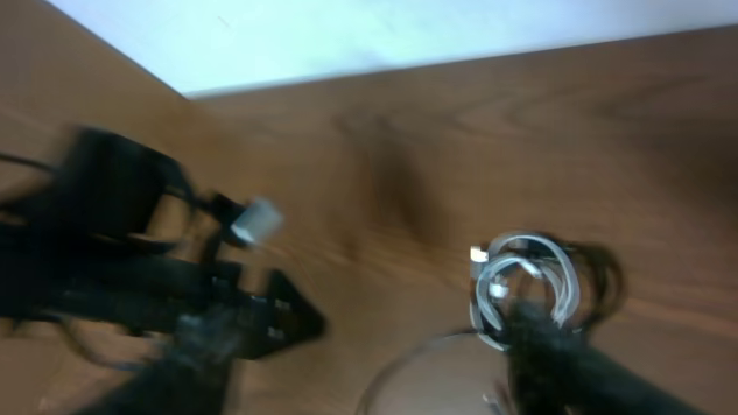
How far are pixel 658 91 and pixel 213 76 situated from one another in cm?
79.1

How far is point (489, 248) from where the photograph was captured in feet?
1.52

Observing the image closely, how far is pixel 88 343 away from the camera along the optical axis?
76.6cm

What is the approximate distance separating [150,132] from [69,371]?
540 millimetres

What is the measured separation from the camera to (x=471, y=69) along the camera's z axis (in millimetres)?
573

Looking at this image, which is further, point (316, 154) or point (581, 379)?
point (316, 154)

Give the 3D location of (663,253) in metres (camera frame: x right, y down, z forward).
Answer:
(0.297, 0.046, 0.382)

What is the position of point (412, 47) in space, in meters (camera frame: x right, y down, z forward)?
(0.067, -0.249, 0.586)

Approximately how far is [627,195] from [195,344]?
1.541 ft

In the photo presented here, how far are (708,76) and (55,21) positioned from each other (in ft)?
3.42

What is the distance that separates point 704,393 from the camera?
0.33 metres

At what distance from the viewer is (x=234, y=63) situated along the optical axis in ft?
2.46

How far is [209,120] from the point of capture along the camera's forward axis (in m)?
0.86

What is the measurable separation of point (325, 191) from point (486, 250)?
0.900ft

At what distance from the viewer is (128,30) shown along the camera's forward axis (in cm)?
72.9

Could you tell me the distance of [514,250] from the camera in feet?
1.47

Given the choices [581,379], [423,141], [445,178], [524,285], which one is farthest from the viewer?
[423,141]

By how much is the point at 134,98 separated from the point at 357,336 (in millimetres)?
754

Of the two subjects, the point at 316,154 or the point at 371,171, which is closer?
the point at 371,171

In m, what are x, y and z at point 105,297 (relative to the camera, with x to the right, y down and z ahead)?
(-0.171, 0.059, 0.241)

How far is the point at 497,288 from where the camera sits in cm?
44.2

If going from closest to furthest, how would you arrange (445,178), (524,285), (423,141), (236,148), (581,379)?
(581,379) → (524,285) → (445,178) → (423,141) → (236,148)

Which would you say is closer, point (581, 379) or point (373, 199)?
point (581, 379)
